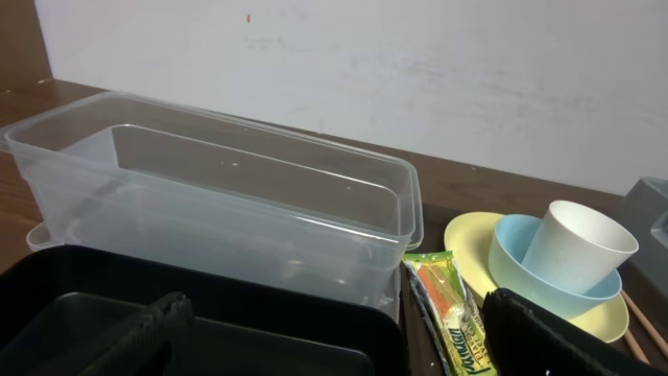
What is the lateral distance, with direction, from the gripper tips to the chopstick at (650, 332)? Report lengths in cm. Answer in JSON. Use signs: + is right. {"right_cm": 30.9}
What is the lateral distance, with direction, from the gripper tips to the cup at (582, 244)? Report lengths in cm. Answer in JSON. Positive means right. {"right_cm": 21.2}
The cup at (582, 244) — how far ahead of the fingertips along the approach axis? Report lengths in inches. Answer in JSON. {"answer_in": 6.6}
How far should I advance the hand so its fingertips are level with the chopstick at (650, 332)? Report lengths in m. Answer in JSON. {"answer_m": 0.164}
